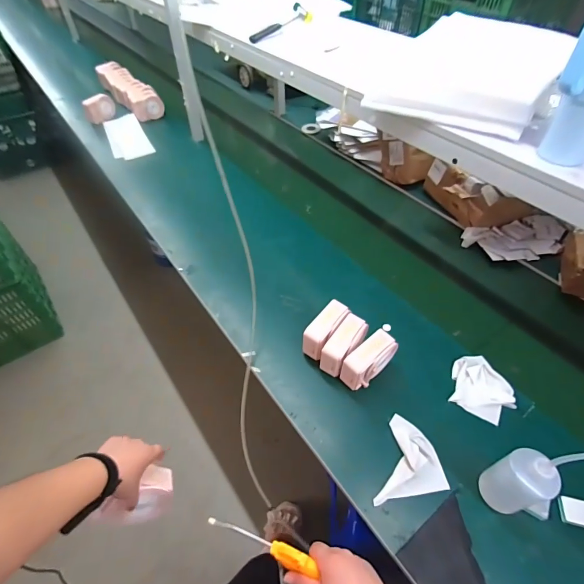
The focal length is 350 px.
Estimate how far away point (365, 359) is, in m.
0.78
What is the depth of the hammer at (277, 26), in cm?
106.6
